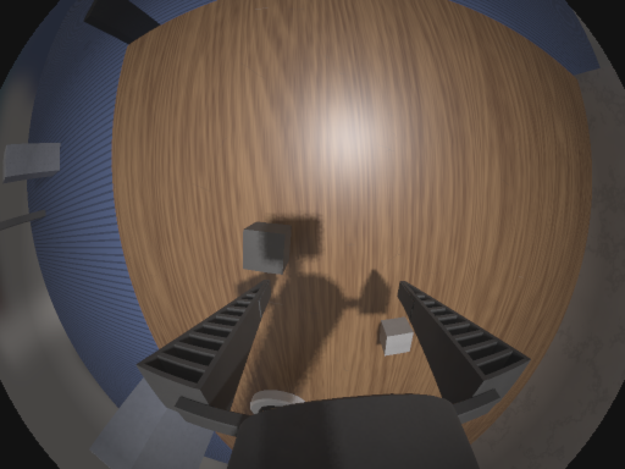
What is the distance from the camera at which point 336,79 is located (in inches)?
6.24

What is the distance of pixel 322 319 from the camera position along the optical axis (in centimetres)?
21.6

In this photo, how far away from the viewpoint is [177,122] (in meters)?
0.173

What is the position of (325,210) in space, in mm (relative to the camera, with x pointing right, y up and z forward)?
(11, 21, 188)

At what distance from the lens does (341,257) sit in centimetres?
19.8

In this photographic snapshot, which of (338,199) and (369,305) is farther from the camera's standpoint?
(369,305)

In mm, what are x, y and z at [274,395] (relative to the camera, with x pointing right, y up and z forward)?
(-55, -230, 244)

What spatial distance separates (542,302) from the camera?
201mm

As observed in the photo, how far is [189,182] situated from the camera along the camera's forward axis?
18.8 centimetres

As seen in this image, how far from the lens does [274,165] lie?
181mm

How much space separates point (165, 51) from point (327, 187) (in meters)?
0.270

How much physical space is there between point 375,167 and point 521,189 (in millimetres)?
199

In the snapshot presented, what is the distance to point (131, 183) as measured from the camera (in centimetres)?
19.1

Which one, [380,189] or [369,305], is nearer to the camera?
[380,189]

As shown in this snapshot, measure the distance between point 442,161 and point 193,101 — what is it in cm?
25.6

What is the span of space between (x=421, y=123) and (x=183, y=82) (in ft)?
0.819
